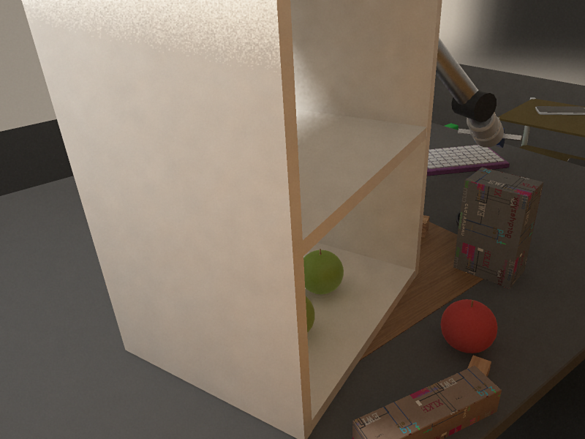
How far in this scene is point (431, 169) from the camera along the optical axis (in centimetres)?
117.8

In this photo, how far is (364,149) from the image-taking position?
63.9 centimetres

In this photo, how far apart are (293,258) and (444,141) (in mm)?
1042

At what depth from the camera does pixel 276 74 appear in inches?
14.45

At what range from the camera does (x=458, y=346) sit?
2.164ft

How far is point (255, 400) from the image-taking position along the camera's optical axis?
0.588 meters

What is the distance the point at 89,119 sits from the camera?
0.517 m

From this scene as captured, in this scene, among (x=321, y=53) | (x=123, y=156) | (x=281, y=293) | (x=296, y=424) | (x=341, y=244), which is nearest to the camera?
(x=281, y=293)

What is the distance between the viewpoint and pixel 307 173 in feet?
1.913

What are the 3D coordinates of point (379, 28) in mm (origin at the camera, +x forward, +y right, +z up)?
(674, 119, 260)

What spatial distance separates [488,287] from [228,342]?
458 millimetres

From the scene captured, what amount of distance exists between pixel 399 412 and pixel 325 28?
524 mm

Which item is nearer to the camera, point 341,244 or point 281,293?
point 281,293

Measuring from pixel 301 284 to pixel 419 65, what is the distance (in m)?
0.371

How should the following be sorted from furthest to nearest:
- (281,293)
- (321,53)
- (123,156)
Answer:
(321,53), (123,156), (281,293)

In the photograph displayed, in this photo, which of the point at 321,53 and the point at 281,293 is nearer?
the point at 281,293

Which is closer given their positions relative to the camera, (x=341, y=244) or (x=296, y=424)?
(x=296, y=424)

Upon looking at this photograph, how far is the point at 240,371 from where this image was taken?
57.7 cm

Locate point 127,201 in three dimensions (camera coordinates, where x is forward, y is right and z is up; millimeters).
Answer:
(547, -182, 20)

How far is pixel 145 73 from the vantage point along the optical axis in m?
0.442

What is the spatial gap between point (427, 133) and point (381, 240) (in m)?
0.206

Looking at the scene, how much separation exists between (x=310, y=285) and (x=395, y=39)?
37.2 cm

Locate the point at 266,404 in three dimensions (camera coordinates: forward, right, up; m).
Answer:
(0.579, -0.030, -0.217)
